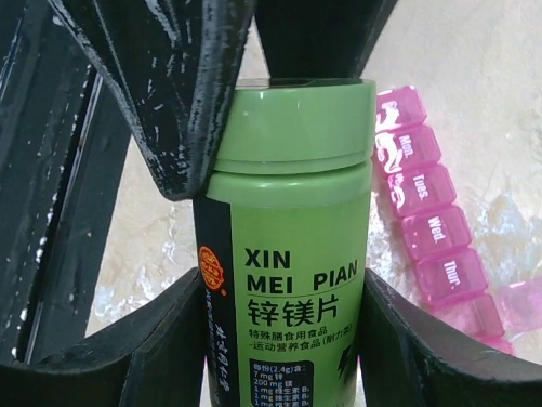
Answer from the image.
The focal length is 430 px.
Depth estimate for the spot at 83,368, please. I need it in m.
0.062

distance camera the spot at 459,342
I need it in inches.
3.2

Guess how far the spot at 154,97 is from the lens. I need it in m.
0.087

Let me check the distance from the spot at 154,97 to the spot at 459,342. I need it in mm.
78

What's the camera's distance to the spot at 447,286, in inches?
9.8

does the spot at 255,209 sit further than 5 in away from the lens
Nope.

